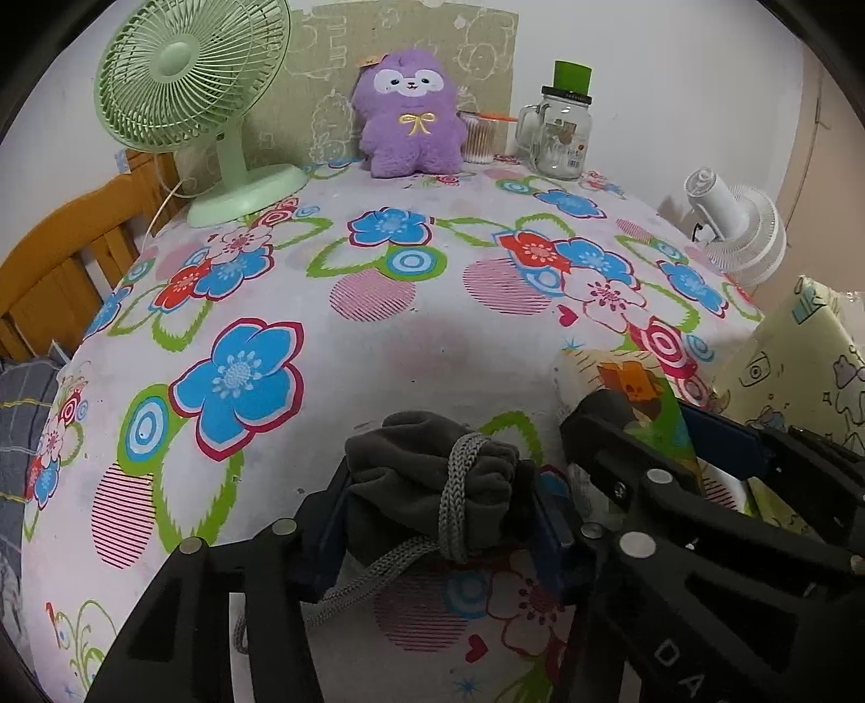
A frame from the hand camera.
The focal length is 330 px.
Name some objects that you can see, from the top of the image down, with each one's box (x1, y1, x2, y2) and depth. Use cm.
- purple plush toy: [352, 50, 467, 178], 29.8 cm
- glass mason jar mug: [516, 87, 592, 181], 33.9 cm
- cotton swab container: [459, 112, 516, 164], 39.3 cm

